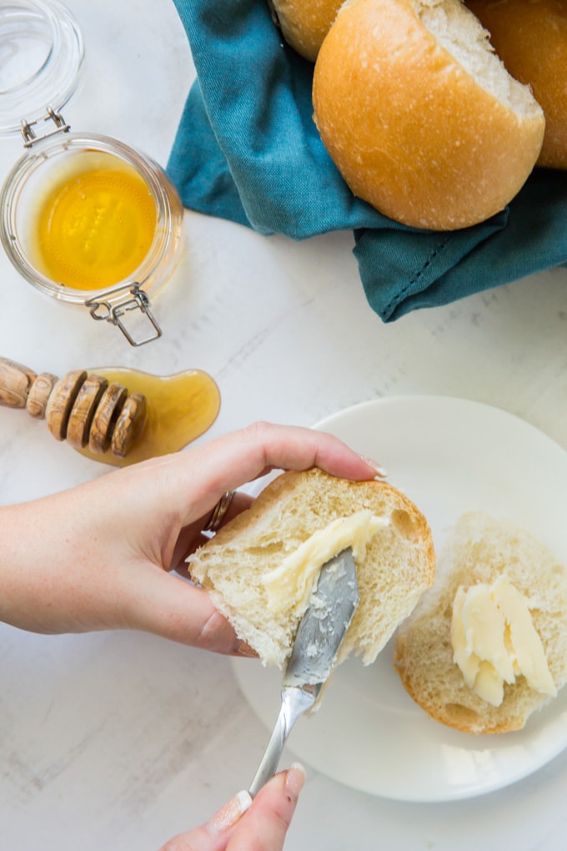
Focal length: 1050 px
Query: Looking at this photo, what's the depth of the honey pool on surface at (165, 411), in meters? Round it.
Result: Close to 0.44 m.
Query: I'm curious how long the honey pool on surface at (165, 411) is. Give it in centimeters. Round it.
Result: About 6 cm, I think.
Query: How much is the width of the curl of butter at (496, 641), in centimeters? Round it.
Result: Something like 3 cm.
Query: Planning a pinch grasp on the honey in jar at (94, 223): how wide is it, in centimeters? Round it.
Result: Somewhere near 6 cm.
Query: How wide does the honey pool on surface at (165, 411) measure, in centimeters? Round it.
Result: Just about 4 cm.
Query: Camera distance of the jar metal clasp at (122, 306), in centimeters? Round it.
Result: 42 cm or so.
